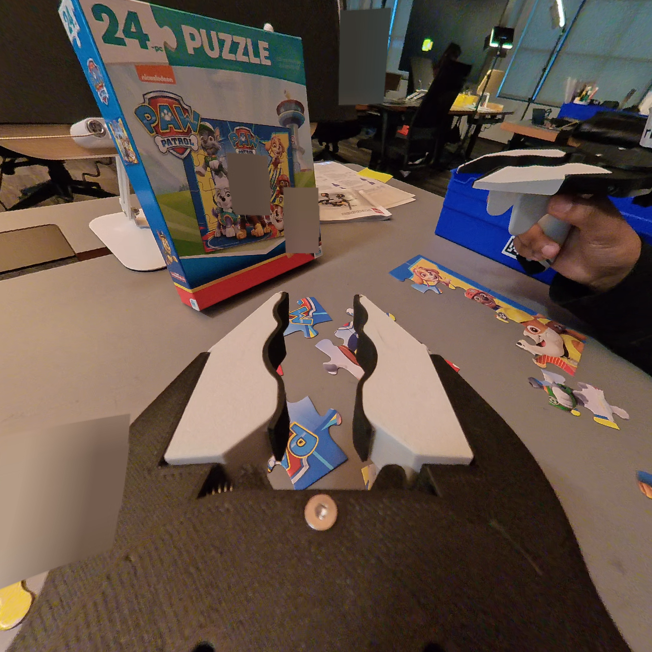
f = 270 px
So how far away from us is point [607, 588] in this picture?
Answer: ~160 mm.
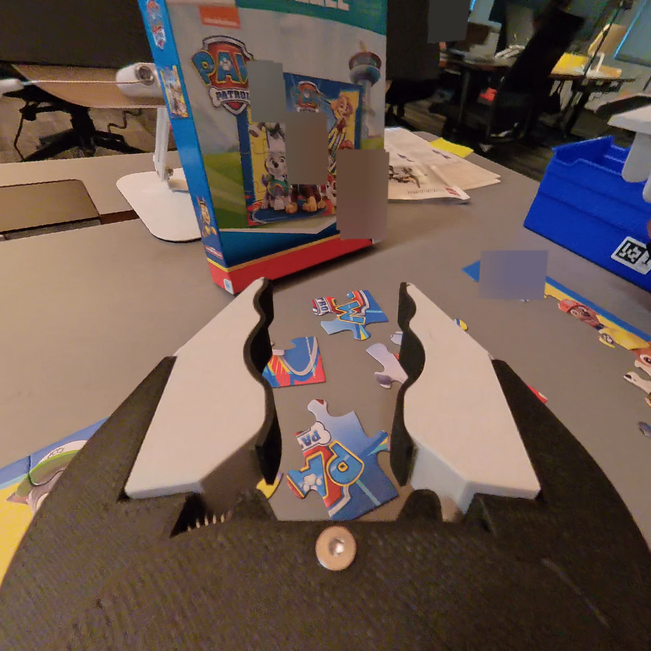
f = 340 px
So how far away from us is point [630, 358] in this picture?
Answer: ~294 mm.
